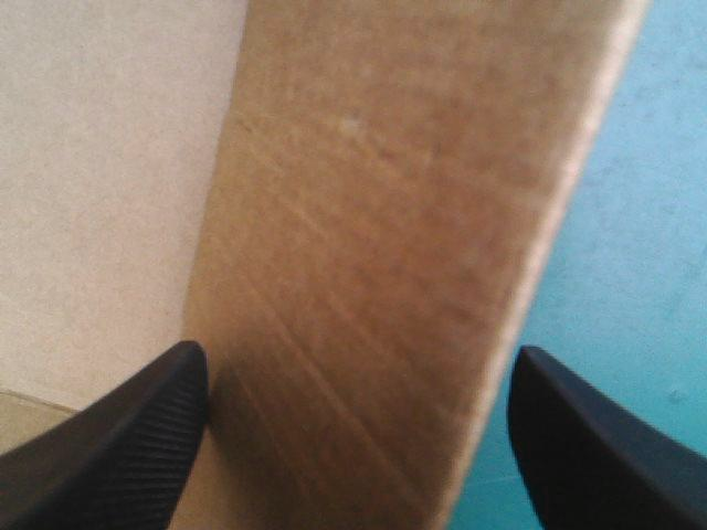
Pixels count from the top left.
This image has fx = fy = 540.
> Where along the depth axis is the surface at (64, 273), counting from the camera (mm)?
180 millimetres.
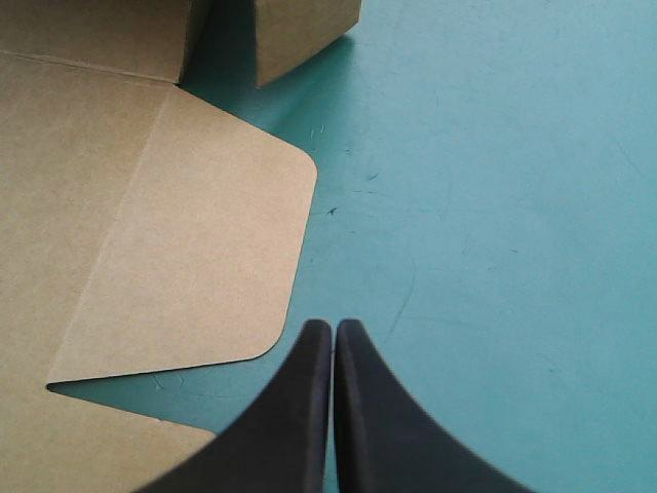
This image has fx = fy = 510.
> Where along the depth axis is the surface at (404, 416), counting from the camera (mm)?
79 millimetres.
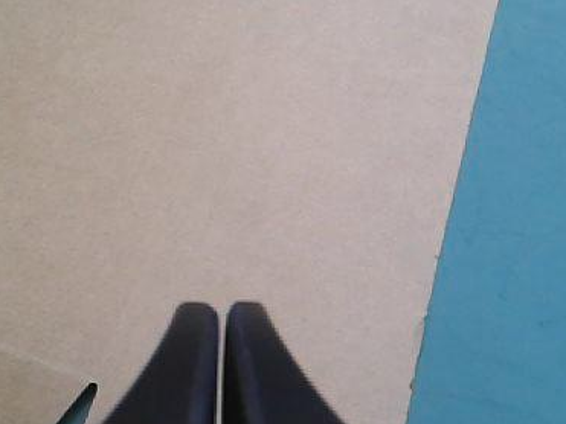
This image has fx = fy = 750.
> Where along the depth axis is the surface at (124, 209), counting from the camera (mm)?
286 millimetres.
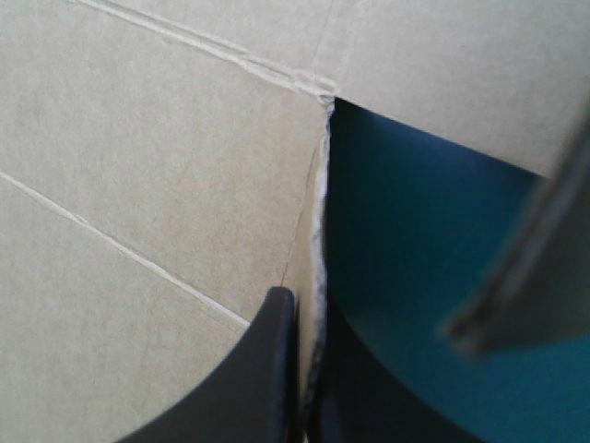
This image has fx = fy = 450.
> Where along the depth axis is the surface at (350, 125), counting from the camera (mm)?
148 millimetres.
